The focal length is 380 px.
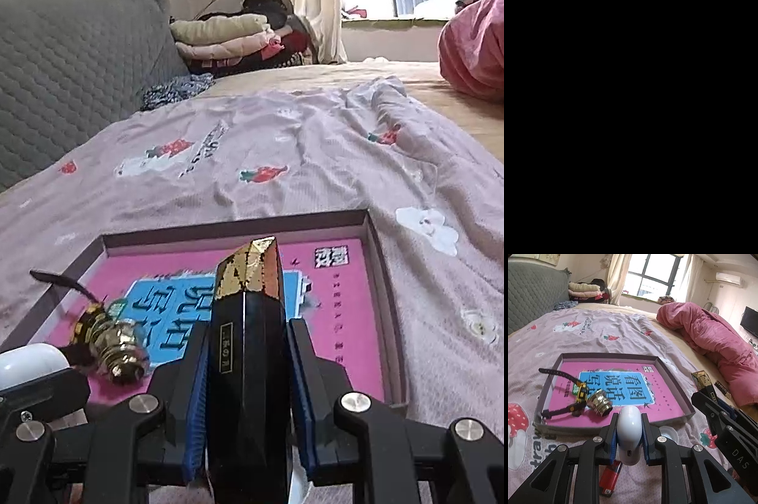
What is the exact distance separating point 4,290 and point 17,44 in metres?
0.83

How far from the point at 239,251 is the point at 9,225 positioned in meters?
0.59

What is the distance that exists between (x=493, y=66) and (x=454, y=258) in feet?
2.06

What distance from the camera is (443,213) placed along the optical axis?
390 mm

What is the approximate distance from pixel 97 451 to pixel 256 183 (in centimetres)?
48.8

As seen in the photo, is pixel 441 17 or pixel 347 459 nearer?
pixel 347 459

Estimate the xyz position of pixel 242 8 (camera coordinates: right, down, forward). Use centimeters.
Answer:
(-7.3, -180.8, 237.6)

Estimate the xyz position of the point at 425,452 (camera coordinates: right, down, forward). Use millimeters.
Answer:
(37, 43, 66)

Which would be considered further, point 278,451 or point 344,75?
point 344,75

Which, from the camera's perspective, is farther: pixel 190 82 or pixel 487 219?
pixel 190 82

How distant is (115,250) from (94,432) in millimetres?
373

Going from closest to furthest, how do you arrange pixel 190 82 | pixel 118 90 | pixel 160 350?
1. pixel 160 350
2. pixel 118 90
3. pixel 190 82

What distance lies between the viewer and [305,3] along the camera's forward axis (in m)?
2.15

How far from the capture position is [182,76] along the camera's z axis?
1.66 metres

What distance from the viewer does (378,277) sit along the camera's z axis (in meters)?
0.29

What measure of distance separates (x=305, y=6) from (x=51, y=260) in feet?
8.20

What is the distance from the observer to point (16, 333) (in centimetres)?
27.8

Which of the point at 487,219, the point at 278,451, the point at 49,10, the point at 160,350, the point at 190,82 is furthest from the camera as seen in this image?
the point at 190,82

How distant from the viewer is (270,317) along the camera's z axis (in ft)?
0.36

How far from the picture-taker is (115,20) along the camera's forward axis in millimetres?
1250

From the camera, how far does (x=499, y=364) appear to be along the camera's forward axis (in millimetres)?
214

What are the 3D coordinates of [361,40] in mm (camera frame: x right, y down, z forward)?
(836, -1592, 2441)

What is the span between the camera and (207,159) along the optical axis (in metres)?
0.64
